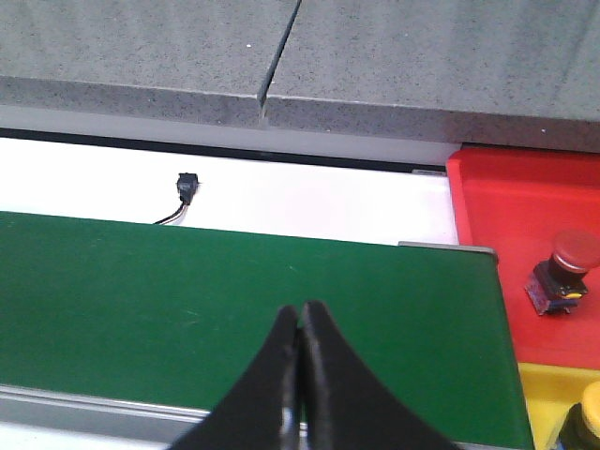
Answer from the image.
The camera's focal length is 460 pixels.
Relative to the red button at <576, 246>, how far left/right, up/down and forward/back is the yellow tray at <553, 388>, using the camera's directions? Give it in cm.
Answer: 3 left, 11 down, 2 back
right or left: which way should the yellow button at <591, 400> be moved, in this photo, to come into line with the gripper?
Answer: left
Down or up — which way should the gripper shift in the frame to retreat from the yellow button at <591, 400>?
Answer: up
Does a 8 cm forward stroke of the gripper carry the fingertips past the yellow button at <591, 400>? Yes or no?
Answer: No.
